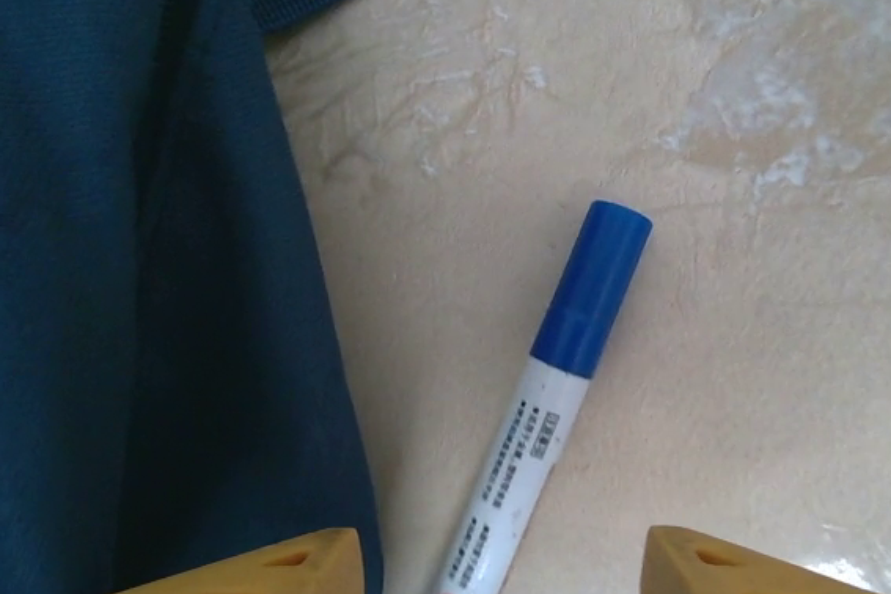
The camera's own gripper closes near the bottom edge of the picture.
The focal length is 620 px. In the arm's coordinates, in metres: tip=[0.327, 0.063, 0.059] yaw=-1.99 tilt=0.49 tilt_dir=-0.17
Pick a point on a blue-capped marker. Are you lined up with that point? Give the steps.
Blue-capped marker: at (544, 448)
Spot straight below the gripper: (531, 515)
Error right in the picture ≈ 0.002 m
Error up in the picture ≈ 0.014 m
Picture right, in the arm's axes = (cos(yaw), sin(yaw)) = (cos(-1.99), sin(-1.99)) = (-0.407, -0.913)
Picture up, in the arm's axes = (-sin(yaw), cos(yaw)) = (0.913, -0.407)
Move = error right × picture right + error up × picture up = 0.002 × (-0.407, -0.913) + 0.014 × (0.913, -0.407) = (0.012, -0.008) m
Target = tip + move = (0.327, 0.063) + (0.012, -0.008) = (0.339, 0.055) m
Length of the move = √(0.012² + (-0.008)²) = 0.014 m
Lined up (within 0.02 m)? 0.014 < 0.02, so yes
